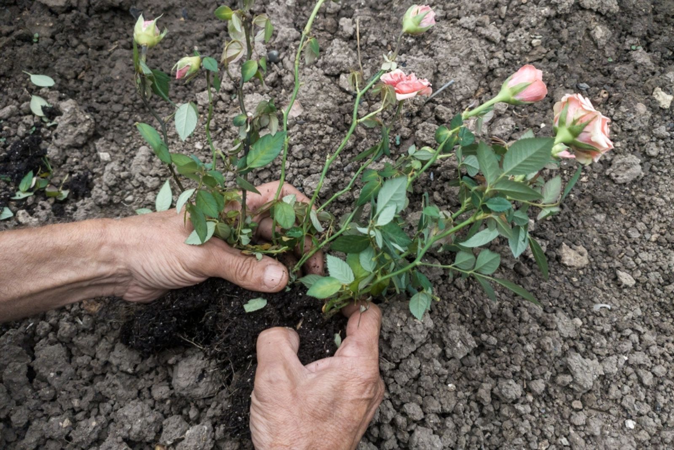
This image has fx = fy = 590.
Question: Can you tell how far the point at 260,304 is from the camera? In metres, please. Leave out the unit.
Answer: 0.579

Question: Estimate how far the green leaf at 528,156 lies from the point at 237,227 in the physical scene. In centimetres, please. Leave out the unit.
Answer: 27.8

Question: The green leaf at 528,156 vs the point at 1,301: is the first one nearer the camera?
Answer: yes

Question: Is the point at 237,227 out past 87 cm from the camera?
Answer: no

